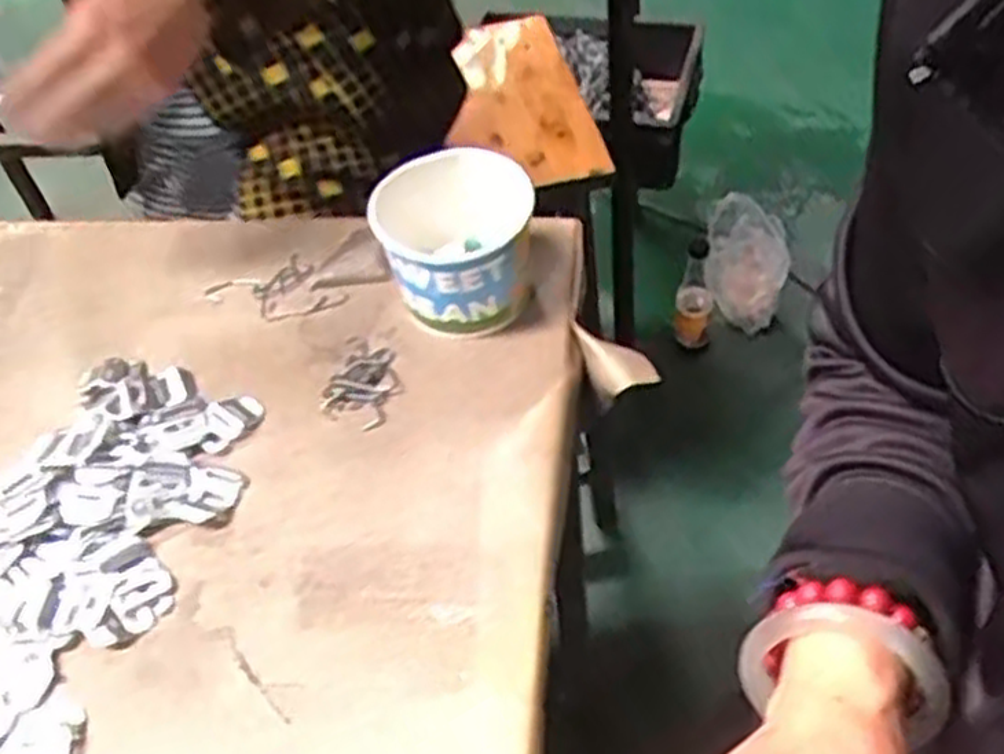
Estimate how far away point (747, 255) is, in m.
1.474
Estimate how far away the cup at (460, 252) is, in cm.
58.7
